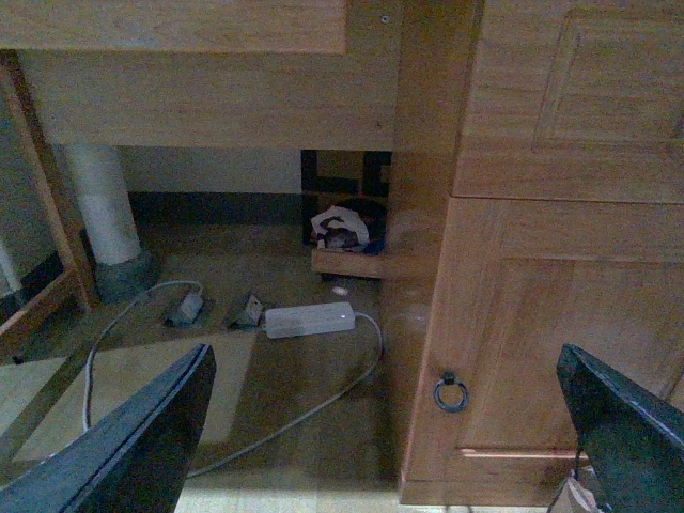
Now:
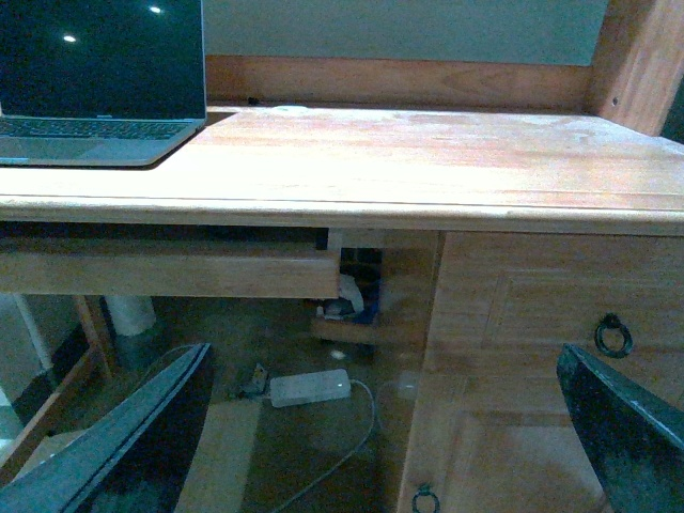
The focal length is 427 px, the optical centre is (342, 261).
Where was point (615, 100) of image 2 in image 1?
hidden
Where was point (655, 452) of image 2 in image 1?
on the gripper
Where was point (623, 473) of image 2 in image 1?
on the gripper
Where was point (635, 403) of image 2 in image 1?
on the gripper
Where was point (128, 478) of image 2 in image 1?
on the gripper
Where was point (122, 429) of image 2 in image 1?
on the gripper
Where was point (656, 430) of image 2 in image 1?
on the gripper
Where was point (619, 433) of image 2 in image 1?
on the gripper
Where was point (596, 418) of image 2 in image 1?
on the gripper
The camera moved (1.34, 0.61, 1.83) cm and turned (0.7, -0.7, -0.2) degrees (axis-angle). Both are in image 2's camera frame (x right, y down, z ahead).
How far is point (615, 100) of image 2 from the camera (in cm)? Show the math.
Same point in image 1: hidden, so can't triangulate
Depth by eye ≈ 70.2 cm
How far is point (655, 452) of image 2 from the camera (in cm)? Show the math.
Same point in image 1: it moves with the camera, so can't triangulate
Depth by eye ≈ 7.3 cm
